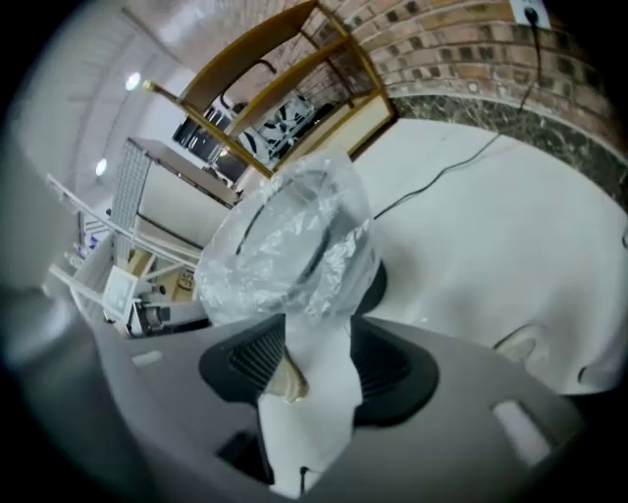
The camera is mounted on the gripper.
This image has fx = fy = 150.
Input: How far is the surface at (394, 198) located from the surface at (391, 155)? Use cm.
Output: It comes to 23.0 cm.
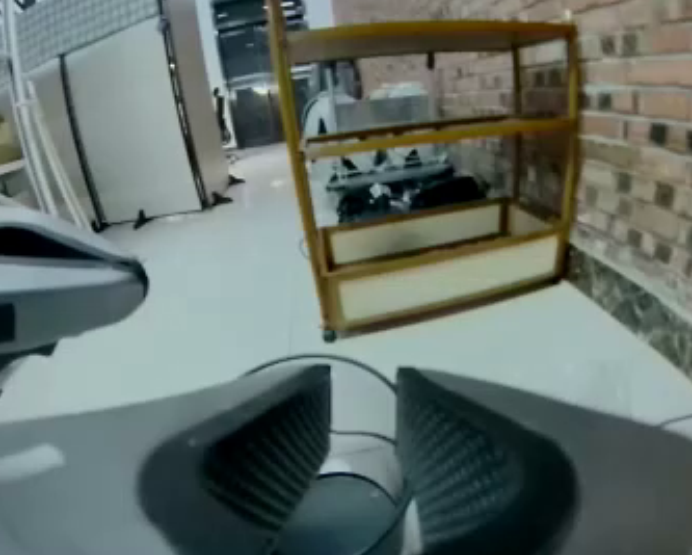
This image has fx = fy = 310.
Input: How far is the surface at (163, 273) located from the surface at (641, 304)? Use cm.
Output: It comes to 158.9 cm.
